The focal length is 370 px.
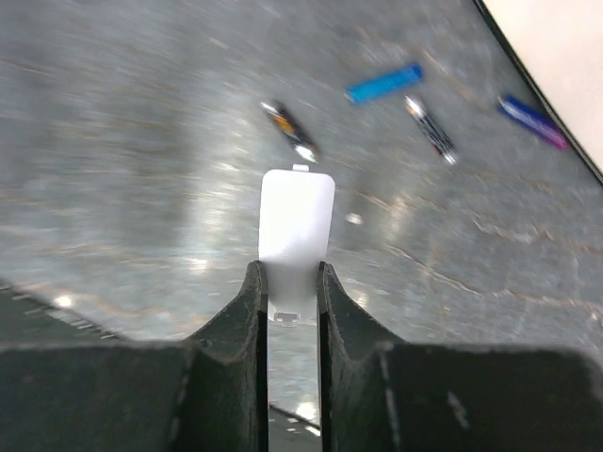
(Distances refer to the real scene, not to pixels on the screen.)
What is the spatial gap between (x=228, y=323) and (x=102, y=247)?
214 mm

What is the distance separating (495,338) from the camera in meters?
0.235

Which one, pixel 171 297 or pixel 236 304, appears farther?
pixel 171 297

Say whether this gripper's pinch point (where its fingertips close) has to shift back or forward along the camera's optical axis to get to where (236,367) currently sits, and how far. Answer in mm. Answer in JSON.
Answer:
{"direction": "back", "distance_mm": 104}

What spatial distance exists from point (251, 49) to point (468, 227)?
17.1cm

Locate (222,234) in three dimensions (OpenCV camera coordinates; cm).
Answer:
(-5.2, 0.5, 24.8)

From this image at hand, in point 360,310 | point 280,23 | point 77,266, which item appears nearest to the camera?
point 360,310

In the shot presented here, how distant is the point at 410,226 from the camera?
22.9cm

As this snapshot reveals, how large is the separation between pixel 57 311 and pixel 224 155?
7.10 inches

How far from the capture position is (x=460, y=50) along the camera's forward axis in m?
0.206

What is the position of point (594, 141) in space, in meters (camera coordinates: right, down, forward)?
(0.154, -0.045, 0.191)

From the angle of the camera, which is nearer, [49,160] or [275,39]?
[275,39]

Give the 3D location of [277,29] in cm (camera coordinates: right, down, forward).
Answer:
(-1.3, -11.7, 21.8)

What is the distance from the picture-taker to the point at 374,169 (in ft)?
0.740

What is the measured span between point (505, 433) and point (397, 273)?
0.696ft

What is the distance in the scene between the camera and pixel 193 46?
0.226m

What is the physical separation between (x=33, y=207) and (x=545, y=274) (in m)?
0.349

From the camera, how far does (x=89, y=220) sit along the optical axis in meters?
0.260

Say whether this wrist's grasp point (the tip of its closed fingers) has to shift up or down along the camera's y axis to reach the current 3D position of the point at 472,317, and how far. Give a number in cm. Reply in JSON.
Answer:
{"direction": "down", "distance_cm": 4.0}

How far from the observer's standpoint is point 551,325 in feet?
0.750

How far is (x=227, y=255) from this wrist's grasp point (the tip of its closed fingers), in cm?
11.1

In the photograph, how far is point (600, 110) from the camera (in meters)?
0.191

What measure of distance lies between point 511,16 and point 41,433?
0.237m

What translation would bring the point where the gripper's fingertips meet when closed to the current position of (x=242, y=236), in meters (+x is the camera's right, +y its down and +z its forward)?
(-0.036, -0.011, 0.097)

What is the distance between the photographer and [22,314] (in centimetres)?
28.3

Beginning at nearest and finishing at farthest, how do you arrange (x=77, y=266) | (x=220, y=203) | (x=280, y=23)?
(x=280, y=23), (x=220, y=203), (x=77, y=266)

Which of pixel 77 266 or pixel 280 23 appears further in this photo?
pixel 77 266
